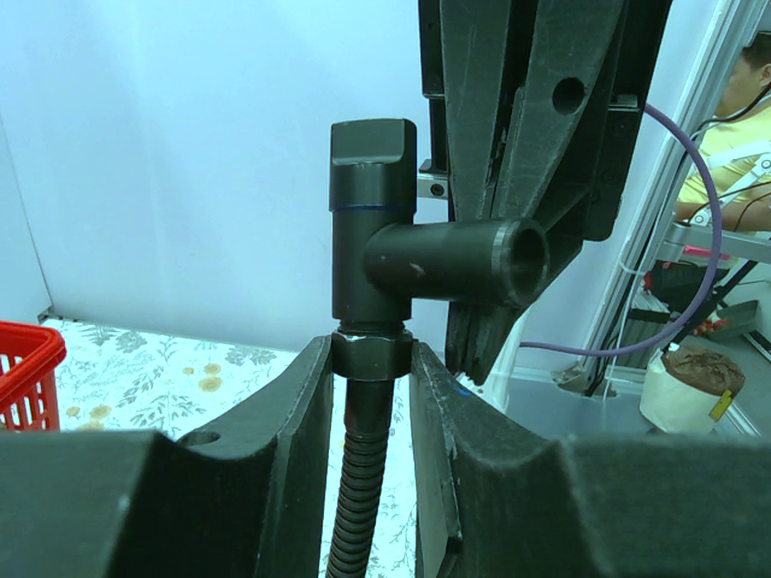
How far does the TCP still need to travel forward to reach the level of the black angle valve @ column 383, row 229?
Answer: 1.5 centimeters
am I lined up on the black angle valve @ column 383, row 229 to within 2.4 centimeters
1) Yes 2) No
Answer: 2) No
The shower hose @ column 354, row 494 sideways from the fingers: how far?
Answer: left 0.5 centimeters
